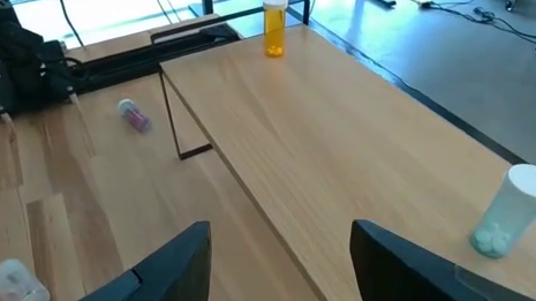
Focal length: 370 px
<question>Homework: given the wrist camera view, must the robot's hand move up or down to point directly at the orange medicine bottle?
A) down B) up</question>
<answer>B</answer>
